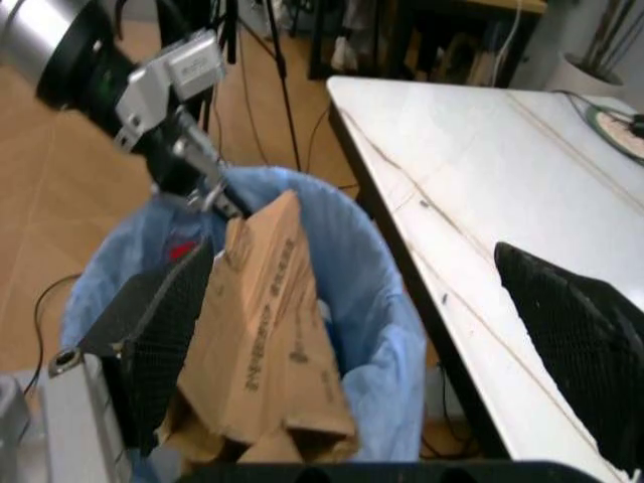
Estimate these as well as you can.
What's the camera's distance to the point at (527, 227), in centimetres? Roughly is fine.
Roughly 42 centimetres.
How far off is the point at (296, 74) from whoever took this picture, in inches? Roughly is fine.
Roughly 89 inches.
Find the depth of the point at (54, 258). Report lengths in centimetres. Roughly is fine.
Roughly 114 centimetres.
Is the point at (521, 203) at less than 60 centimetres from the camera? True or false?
True.
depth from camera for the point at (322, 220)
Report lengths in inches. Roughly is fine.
Roughly 12 inches.
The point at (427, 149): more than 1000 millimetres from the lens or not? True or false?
False.
